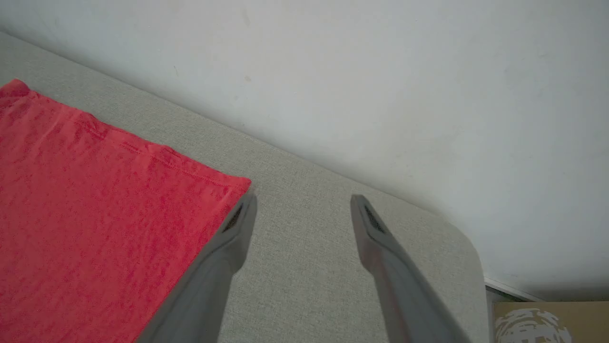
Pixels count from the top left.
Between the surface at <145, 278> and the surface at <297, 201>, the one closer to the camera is the surface at <145, 278>.
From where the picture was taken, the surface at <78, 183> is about 25 cm away.
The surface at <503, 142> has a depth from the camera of 33 cm.
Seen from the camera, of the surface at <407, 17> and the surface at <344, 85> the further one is the surface at <344, 85>.
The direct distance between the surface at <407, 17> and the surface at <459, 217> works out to 44 cm.
